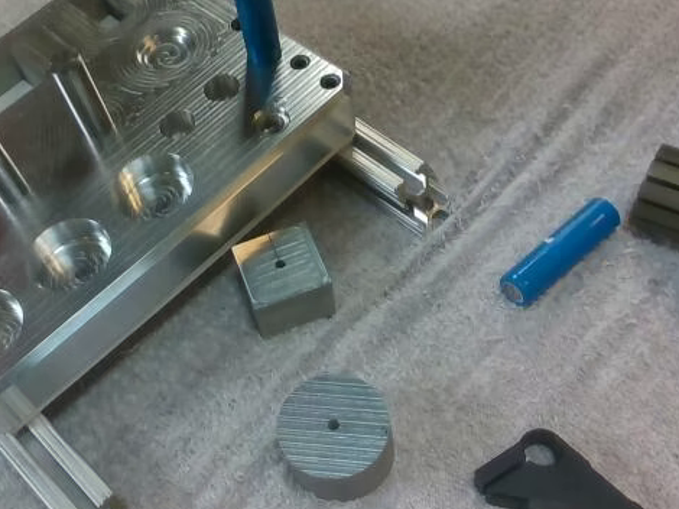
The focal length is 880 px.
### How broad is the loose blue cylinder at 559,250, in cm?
1.8 cm or so.

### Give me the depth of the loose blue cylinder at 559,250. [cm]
About 42.2 cm from the camera.

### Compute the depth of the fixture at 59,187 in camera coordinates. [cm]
About 43.6 cm.

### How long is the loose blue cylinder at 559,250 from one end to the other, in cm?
That's around 6.9 cm.

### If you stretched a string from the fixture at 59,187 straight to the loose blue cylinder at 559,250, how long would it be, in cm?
~24.5 cm

